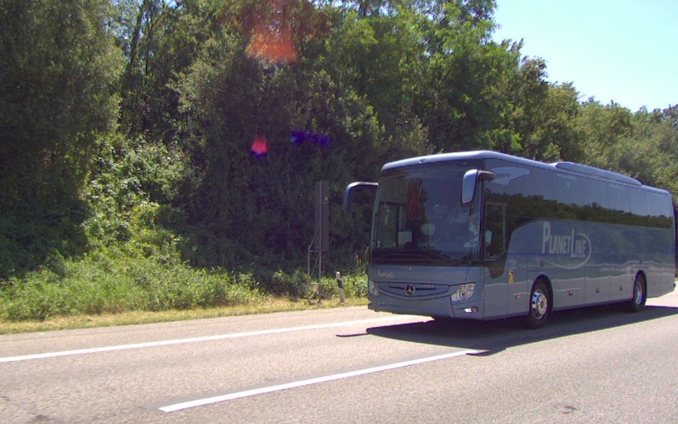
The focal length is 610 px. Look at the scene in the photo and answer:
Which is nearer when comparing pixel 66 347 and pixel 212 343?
pixel 66 347

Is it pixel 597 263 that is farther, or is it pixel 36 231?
pixel 36 231

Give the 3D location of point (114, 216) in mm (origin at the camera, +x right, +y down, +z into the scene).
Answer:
(-7701, 134, 20136)

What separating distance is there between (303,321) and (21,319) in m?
6.40

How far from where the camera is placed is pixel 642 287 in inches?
712

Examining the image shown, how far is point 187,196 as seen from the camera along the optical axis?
75.7 ft

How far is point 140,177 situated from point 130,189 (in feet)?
2.78

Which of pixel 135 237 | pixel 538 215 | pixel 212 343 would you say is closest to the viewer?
pixel 212 343

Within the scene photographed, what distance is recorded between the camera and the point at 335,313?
48.6 ft

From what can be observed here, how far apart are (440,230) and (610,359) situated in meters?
5.13

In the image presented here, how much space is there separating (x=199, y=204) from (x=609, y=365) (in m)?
16.9

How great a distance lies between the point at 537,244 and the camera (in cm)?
1308

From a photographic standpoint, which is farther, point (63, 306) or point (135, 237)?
point (135, 237)

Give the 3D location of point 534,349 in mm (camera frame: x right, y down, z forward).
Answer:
(3000, 2075, 10022)

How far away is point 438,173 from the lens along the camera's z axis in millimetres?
13625

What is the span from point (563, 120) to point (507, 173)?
35.7 metres

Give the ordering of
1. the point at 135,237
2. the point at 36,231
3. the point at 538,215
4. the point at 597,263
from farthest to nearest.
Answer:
1. the point at 135,237
2. the point at 36,231
3. the point at 597,263
4. the point at 538,215

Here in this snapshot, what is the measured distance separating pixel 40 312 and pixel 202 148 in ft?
47.8

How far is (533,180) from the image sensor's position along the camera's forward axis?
13234 mm

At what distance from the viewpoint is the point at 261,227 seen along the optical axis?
2232 cm

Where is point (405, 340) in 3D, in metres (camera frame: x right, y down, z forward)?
(1.09, 2.11, 10.59)

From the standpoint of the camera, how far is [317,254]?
22769mm

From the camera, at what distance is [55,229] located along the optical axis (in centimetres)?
1707
